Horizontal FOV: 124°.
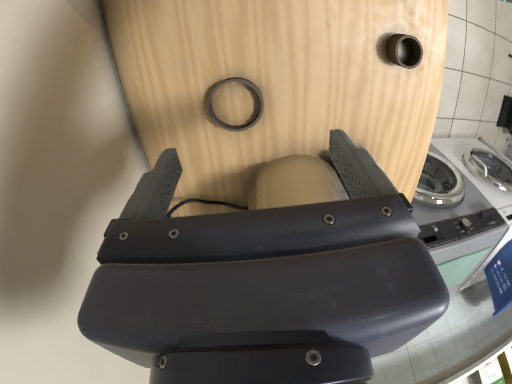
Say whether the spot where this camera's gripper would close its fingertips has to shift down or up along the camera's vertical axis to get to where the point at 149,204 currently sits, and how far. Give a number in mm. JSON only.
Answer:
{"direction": "down", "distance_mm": 36}

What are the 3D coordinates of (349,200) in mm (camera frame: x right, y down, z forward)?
(32, 3, 77)

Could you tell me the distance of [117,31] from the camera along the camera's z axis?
0.21 metres

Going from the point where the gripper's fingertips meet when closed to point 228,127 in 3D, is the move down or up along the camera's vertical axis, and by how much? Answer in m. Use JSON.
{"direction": "up", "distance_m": 0.052}

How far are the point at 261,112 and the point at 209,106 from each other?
0.06 metres

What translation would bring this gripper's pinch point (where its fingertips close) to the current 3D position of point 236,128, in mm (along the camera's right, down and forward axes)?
(-23, -51, 130)

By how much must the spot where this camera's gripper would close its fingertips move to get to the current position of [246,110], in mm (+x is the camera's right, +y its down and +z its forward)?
(-10, -73, 125)

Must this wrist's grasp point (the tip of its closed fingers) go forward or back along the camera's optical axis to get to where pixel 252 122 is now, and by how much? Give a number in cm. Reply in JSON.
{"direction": "forward", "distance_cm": 12.5}

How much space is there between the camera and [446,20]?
0.19 m

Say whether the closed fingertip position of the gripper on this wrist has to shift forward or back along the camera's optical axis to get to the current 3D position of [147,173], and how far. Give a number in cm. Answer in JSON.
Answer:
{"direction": "back", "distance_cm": 2.9}

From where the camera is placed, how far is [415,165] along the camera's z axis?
34.2 centimetres

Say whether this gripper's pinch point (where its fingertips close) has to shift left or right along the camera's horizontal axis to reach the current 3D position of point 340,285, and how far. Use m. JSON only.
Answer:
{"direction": "right", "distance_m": 0.023}

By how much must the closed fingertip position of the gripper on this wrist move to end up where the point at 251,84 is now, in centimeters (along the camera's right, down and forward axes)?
(-0.3, -9.5, 9.3)

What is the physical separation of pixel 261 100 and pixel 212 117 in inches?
2.50

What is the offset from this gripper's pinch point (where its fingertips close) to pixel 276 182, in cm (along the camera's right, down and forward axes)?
(2.8, 1.8, 13.2)

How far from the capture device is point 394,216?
6.8 cm

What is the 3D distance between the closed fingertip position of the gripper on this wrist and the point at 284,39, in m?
0.17

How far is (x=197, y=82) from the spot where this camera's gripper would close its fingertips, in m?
0.16

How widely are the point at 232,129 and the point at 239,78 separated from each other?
66mm

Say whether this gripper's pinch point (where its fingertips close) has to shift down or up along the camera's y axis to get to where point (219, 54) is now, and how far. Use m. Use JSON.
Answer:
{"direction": "up", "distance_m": 0.130}
